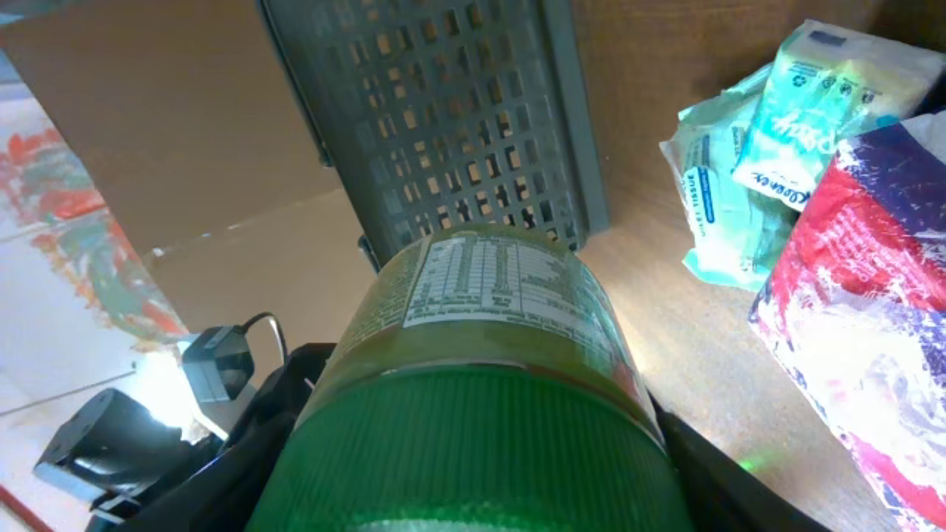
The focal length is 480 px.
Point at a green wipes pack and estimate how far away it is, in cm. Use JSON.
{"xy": [741, 220], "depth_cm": 25.9}
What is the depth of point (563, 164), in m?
0.540
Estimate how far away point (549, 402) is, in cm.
6.7
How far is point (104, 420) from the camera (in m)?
0.325
